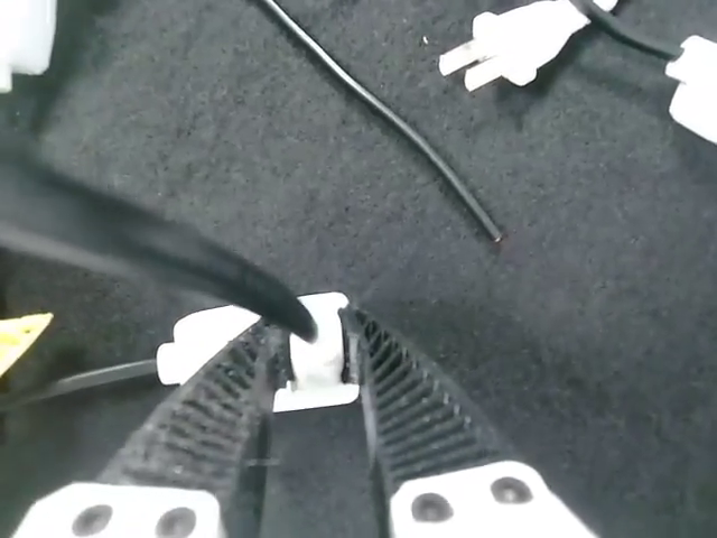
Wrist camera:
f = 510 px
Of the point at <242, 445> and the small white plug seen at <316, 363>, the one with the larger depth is the small white plug seen at <316, 363>.
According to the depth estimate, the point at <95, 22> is 145 mm from the camera.
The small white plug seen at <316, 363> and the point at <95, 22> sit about 115 mm from each other.
